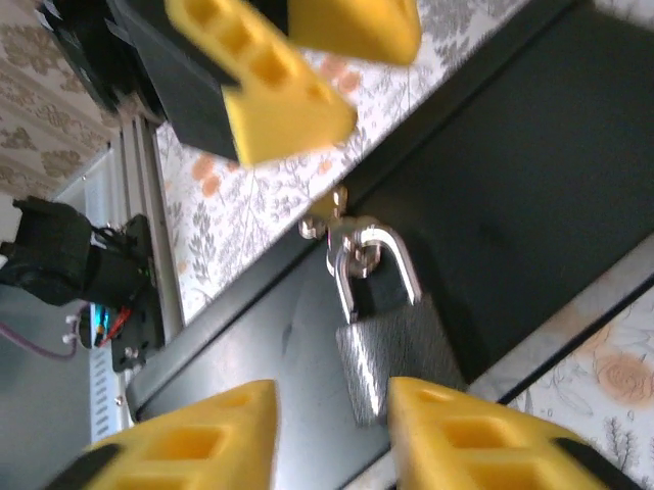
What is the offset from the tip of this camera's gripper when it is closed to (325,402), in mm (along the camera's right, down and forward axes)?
(-3, 16, 38)

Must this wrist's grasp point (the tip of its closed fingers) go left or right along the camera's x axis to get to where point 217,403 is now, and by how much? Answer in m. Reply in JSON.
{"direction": "left", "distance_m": 0.023}

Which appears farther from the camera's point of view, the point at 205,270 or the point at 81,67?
the point at 205,270

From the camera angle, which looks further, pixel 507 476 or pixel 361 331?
pixel 361 331

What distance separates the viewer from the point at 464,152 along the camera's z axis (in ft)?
0.453

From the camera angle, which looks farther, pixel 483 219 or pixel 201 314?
pixel 201 314

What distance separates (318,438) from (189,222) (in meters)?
0.400

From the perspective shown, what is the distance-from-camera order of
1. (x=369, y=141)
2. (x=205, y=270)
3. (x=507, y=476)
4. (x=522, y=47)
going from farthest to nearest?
1. (x=205, y=270)
2. (x=369, y=141)
3. (x=522, y=47)
4. (x=507, y=476)

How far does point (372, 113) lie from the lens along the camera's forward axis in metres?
0.403

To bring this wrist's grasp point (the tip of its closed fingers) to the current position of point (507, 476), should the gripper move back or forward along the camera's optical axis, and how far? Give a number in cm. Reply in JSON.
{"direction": "back", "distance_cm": 3.3}

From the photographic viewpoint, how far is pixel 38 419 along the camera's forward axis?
1.574 feet

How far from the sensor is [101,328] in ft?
1.533

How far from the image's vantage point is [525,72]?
5.47 inches

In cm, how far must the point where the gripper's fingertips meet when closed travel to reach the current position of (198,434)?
3.3

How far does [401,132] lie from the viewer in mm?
150

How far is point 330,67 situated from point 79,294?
365 mm

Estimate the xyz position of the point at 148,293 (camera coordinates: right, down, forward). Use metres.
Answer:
(-0.204, 0.055, 0.447)

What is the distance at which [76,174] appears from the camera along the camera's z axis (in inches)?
26.41

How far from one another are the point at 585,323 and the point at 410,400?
0.225 meters

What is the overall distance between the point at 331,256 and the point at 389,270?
0.020m

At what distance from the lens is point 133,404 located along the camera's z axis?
16.7 centimetres

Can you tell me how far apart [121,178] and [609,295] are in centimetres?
61.6

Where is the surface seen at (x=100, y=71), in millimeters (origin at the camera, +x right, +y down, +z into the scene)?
(-75, -56, 129)

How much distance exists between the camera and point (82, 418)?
44.3 cm

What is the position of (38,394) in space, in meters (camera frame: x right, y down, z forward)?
(-0.368, 0.189, 0.498)

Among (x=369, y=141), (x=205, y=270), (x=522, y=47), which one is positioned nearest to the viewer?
(x=522, y=47)

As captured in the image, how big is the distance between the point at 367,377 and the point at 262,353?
0.049m
